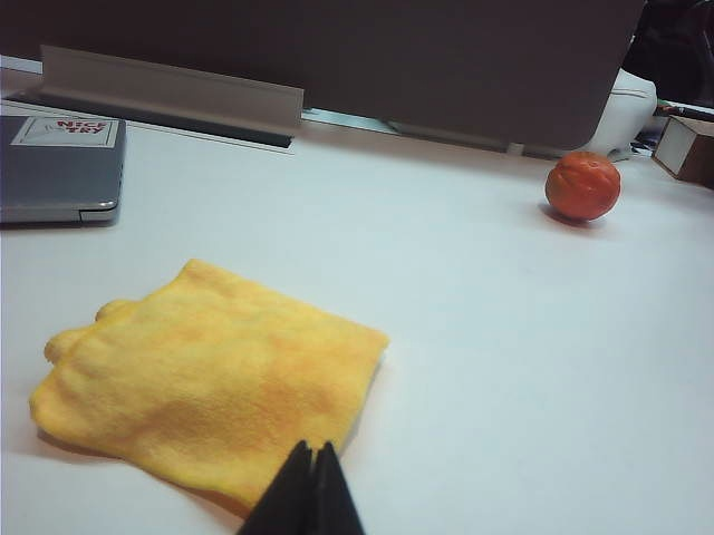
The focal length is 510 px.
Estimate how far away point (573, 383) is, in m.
0.344
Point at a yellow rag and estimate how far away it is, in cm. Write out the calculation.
Pixel: (211, 372)
Endpoints: (72, 329), (347, 437)
Apparent size = sqrt((347 - 72)^2 + (437 - 329)^2) = 295 px
Physical size: about 16.3 cm
Depth = focal length * physical size / apparent size = 510 * 16.3 / 295 = 28.2 cm
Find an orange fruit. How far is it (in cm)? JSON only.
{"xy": [584, 184], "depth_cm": 54.1}
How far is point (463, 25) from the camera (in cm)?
66.2
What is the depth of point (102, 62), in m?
0.708
